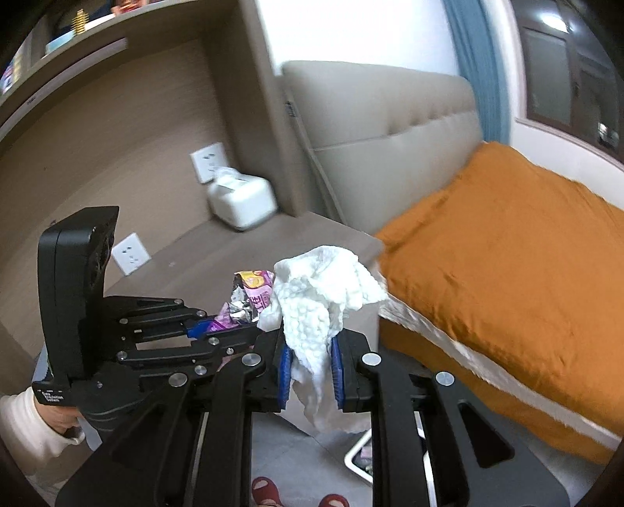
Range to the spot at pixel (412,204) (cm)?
About 82 centimetres from the camera.
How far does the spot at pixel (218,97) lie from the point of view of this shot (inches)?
I'd say 19 inches.
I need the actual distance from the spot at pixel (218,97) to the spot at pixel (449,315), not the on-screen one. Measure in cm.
85 centimetres
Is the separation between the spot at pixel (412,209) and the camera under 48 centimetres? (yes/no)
no
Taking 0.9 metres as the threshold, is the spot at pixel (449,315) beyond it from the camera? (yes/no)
no
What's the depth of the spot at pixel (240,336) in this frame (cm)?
Looks like 16 centimetres.
